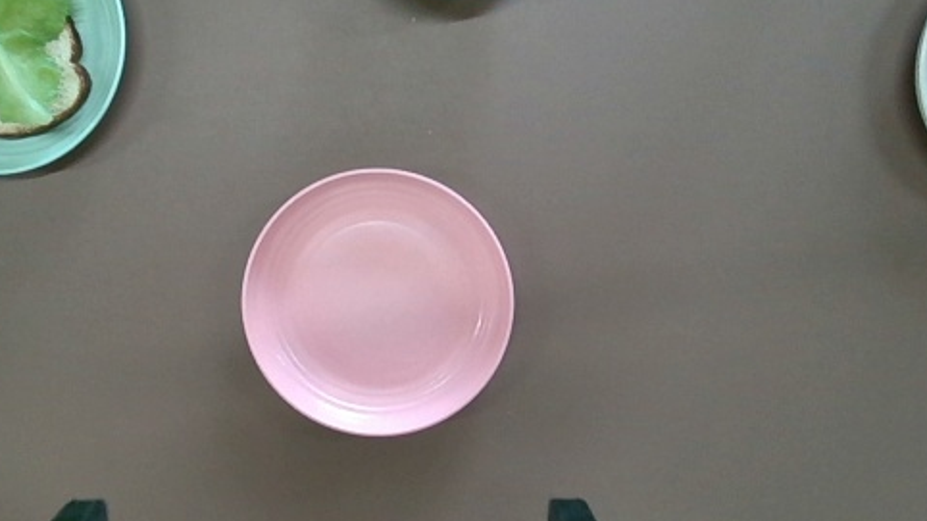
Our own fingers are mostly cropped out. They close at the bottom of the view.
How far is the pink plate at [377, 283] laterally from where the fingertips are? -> That's 0.4 inches right.
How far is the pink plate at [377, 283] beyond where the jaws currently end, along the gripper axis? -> 15.9 inches more.
